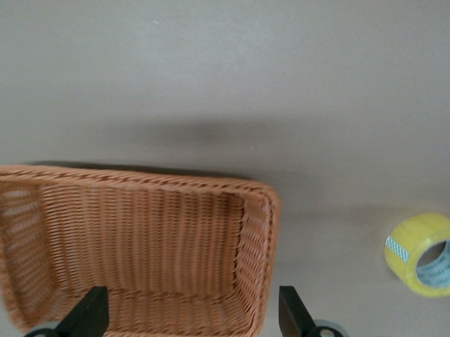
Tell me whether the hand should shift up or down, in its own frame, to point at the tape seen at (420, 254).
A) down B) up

A

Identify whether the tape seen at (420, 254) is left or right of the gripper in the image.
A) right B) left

A

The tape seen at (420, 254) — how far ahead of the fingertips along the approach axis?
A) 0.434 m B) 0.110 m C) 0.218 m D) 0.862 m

C

